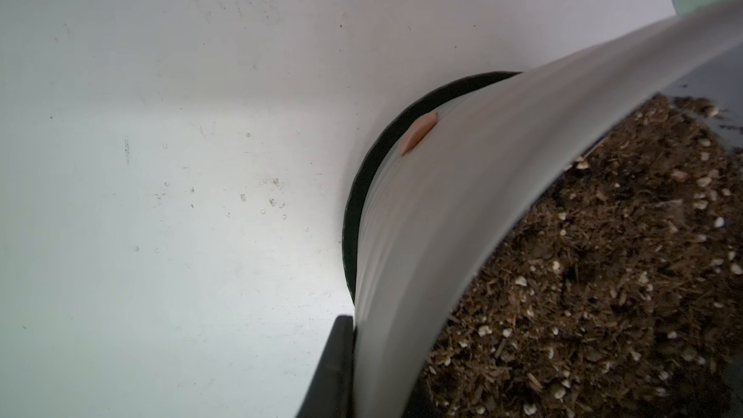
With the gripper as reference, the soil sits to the right.
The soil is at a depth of 13 centimeters.
